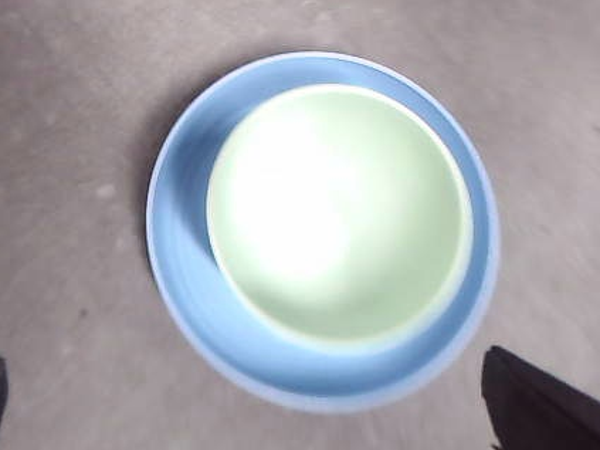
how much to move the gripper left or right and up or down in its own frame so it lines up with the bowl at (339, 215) Shift 5 cm to the right and 6 cm down.
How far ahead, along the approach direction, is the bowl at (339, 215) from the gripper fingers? 26 cm from the fingertips.
